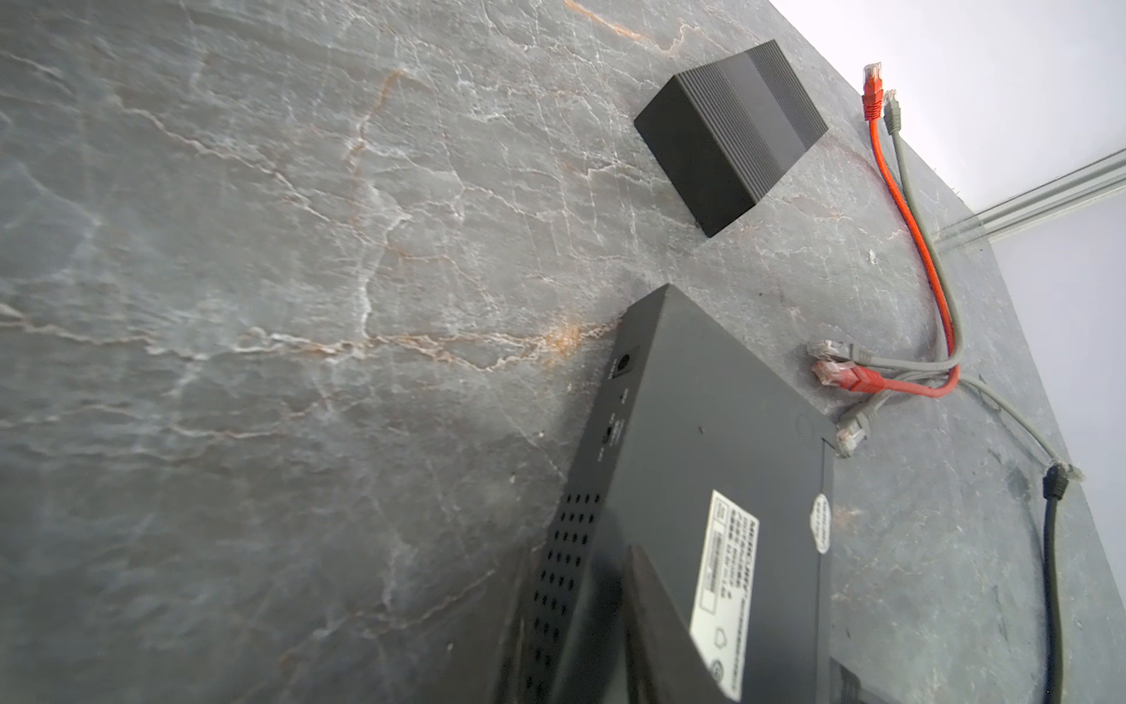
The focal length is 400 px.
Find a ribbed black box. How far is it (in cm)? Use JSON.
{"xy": [729, 125], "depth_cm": 18.7}
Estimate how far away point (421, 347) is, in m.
0.114
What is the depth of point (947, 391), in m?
0.277
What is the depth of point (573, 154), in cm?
16.9
